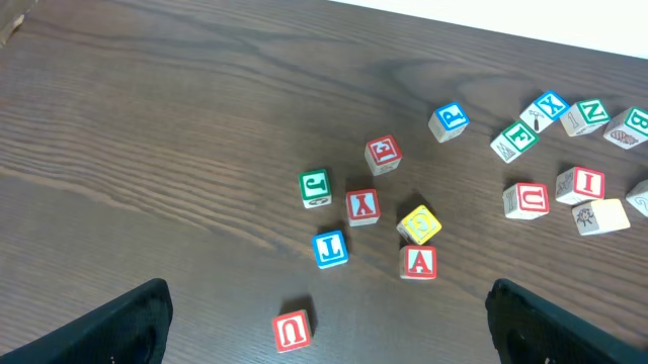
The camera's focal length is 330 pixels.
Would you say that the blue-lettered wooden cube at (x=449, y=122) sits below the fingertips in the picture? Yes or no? no
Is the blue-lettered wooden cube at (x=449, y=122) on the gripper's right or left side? right
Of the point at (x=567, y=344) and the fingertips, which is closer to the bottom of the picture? the point at (x=567, y=344)
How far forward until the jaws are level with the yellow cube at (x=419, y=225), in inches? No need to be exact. 8 inches
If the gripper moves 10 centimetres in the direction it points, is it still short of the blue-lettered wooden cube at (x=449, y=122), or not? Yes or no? yes
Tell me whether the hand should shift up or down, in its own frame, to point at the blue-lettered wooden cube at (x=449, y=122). down
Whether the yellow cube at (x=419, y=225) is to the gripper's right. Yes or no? yes
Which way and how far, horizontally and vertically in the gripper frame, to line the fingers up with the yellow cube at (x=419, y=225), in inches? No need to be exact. right: 4 inches; down: 4 inches
